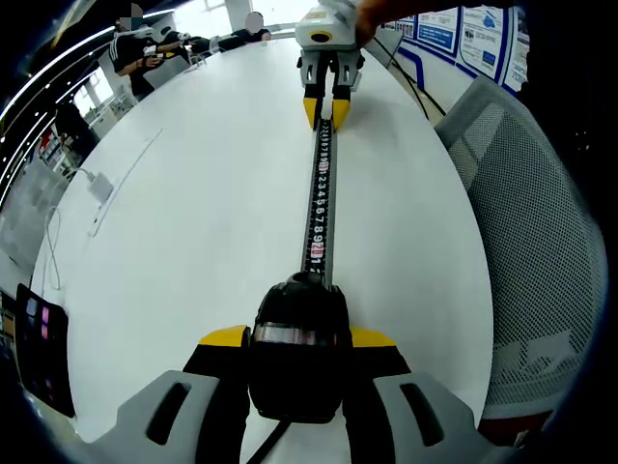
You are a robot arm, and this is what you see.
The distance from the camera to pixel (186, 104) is 0.420 m.
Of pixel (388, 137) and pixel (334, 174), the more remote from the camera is pixel (388, 137).
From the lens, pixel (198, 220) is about 0.217 m away.
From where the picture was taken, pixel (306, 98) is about 0.248 m away.
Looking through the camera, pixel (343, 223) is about 0.202 m away.
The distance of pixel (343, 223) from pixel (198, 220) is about 0.164 m.
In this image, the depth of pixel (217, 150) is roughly 0.277 m.
